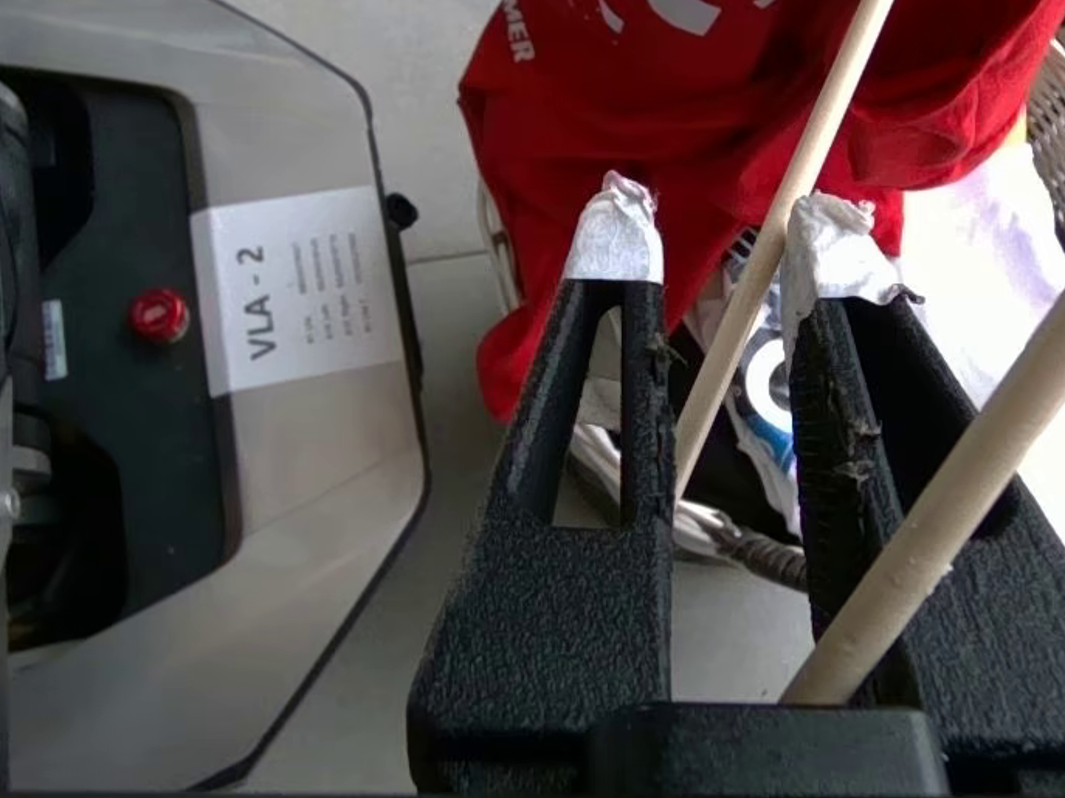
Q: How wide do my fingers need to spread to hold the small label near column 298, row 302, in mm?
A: 99
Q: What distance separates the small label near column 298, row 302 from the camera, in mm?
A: 537
